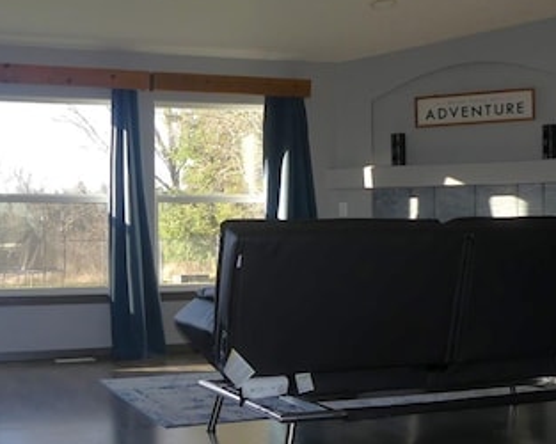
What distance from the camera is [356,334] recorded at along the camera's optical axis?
10.6 ft

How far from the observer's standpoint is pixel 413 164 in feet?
23.7

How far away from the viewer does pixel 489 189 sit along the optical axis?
6.87 meters

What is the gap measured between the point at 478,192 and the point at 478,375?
11.6ft

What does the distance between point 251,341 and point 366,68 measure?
477cm

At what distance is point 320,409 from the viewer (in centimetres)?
318

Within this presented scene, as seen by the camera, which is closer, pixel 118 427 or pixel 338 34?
pixel 118 427

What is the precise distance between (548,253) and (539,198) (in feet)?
11.0

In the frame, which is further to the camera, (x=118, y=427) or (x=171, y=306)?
(x=171, y=306)

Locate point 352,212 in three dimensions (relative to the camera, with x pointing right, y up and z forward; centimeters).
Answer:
(65, 9, 739)

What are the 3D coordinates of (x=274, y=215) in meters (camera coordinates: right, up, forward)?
(-0.03, 0.05, 7.05)

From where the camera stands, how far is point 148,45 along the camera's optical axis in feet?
22.2

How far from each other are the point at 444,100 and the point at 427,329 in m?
4.09

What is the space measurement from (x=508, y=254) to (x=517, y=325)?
0.34 meters

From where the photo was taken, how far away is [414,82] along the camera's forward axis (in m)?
7.24

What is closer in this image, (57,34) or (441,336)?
(441,336)

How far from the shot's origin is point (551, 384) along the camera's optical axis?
4.02 m

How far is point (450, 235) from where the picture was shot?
327 cm

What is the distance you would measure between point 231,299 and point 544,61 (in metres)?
4.52

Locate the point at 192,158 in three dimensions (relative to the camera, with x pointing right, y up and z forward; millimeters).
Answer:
(-741, 545, 7194)

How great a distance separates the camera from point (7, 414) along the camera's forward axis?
13.8 ft
